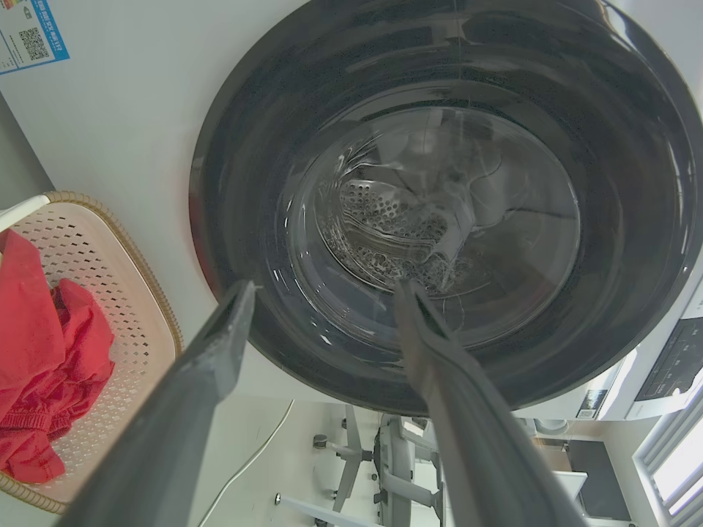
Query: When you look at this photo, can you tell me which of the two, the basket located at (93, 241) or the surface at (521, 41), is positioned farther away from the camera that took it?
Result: The basket located at (93, 241).
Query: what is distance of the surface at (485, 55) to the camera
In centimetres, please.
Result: Approx. 27.8 cm.
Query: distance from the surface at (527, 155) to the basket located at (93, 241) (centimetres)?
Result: Approx. 45.1 cm.
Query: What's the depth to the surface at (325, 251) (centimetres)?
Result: Approx. 44.2 cm.
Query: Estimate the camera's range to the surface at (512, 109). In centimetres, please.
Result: Approx. 30.3 cm.
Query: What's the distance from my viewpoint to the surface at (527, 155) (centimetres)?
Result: Approx. 32.9 cm.
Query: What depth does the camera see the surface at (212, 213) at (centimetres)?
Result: Approx. 36.2 cm.
